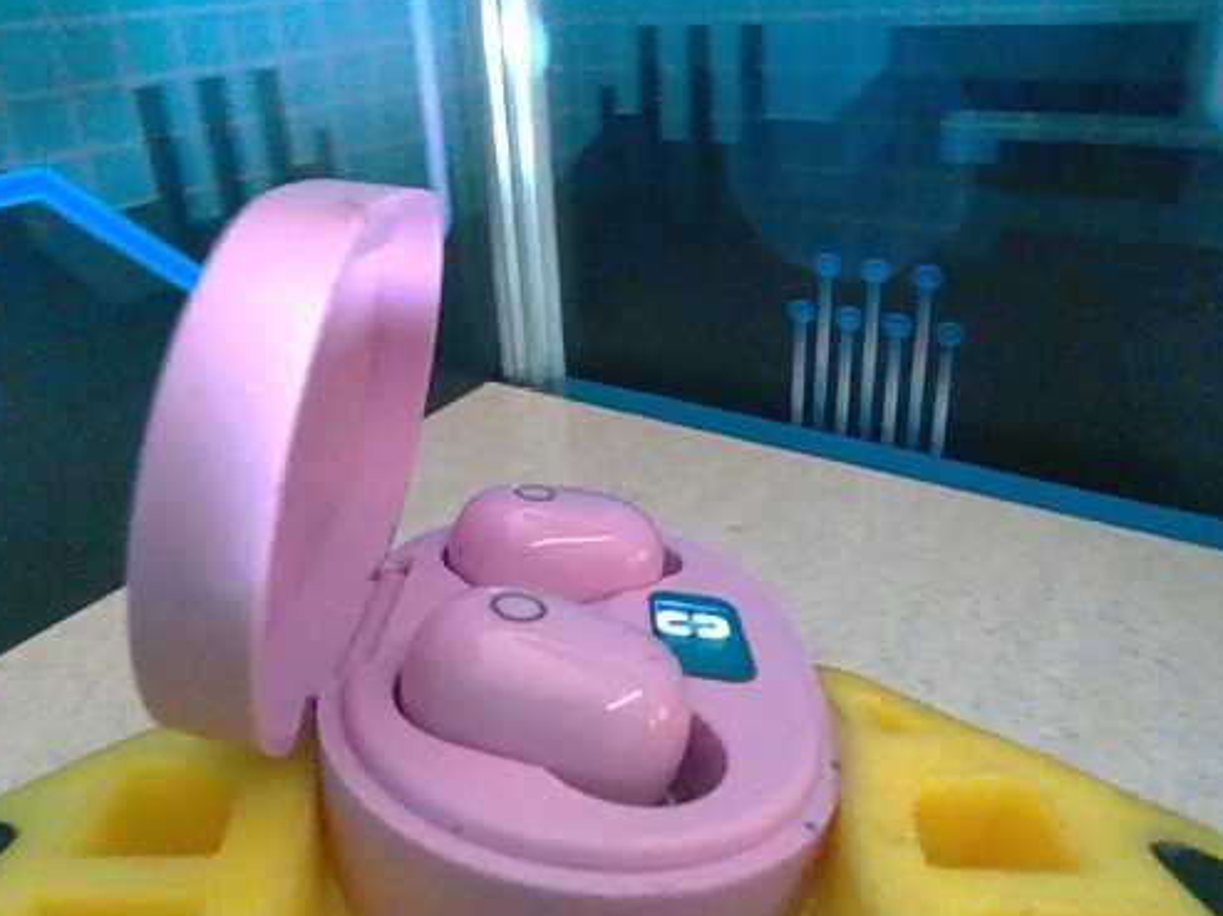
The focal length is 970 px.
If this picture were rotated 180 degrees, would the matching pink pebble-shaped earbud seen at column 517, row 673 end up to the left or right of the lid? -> Left
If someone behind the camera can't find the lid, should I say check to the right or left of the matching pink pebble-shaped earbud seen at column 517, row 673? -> Left
